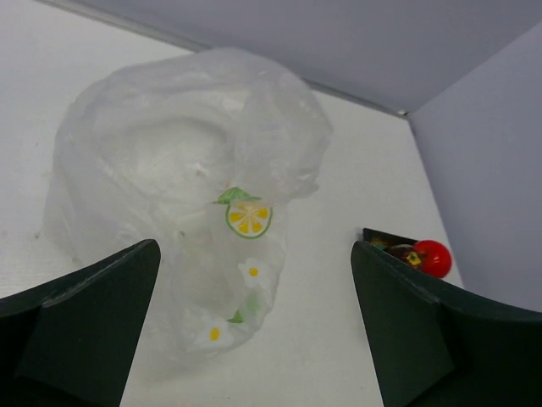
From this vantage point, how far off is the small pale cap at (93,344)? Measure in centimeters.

I can't find the small pale cap in this picture.

Where in the image do you see the bag, and how far from the camera (in centimeters)?

(186,170), 51.9 centimetres

distance point (151,111) and point (79,298)
Measure in centimeters.

~49.5 centimetres

